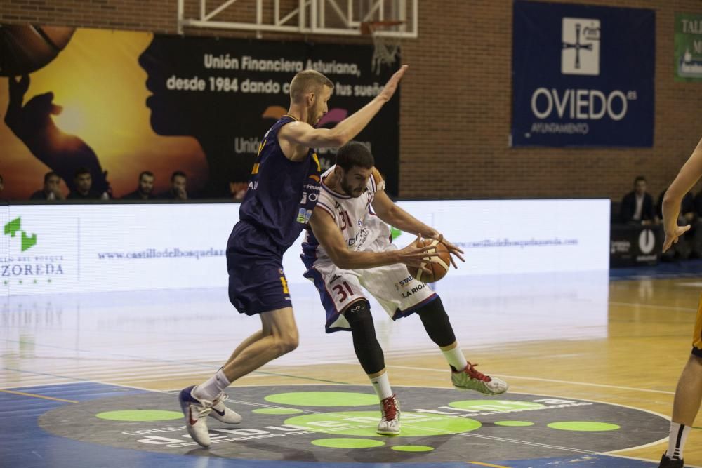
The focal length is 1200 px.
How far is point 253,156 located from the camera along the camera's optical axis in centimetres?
1911

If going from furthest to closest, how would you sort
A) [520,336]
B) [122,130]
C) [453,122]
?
[453,122] > [122,130] > [520,336]

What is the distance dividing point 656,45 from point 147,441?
1941cm

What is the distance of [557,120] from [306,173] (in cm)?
1662

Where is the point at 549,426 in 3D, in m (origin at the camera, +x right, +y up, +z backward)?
(1.10, -1.07, -6.67)

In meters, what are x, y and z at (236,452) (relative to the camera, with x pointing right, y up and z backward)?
(-0.57, -1.10, -6.00)

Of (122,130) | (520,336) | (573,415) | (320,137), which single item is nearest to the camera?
(320,137)

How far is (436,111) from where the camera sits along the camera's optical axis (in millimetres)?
21094

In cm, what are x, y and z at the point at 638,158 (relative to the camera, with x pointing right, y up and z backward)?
(567, 148, -2362)

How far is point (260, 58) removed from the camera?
19125 mm

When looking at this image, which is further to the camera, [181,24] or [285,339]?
[181,24]

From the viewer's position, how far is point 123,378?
333 inches

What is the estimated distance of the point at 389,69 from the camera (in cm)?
2038

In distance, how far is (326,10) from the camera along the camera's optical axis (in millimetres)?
19359

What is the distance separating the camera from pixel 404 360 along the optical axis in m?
9.45

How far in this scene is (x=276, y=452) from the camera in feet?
19.6

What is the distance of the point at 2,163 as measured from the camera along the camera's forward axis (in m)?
17.0

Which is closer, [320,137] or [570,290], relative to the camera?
[320,137]

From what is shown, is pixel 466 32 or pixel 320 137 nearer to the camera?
pixel 320 137

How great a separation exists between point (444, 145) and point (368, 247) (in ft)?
46.2

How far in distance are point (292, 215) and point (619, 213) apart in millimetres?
15798

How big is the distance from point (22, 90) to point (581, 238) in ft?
28.5

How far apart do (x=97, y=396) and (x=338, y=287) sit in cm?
191
